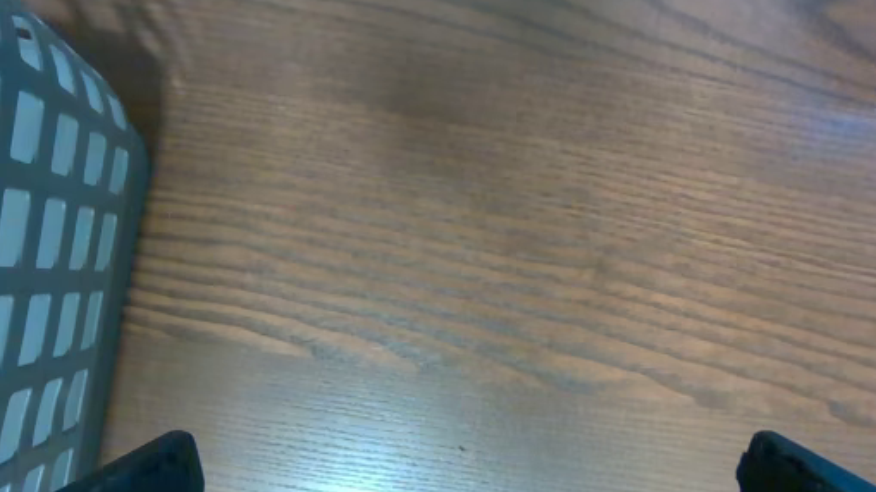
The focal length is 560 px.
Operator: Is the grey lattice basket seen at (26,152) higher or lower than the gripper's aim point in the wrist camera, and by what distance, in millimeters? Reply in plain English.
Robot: That's 25 millimetres up, gripper frame.
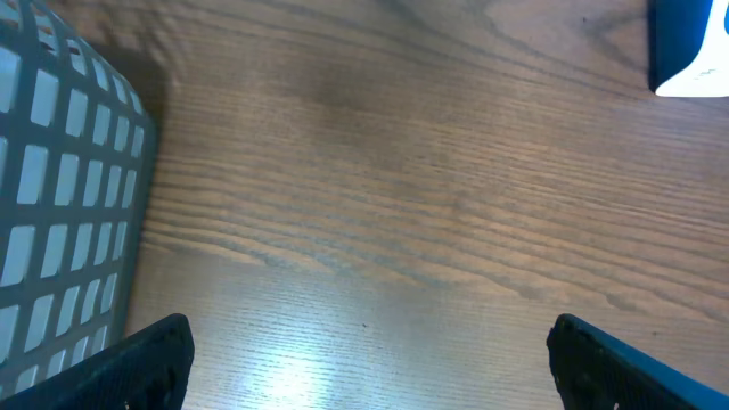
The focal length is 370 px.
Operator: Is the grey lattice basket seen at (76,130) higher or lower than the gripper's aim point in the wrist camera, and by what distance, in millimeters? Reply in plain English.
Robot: That's 24 millimetres up, gripper frame.
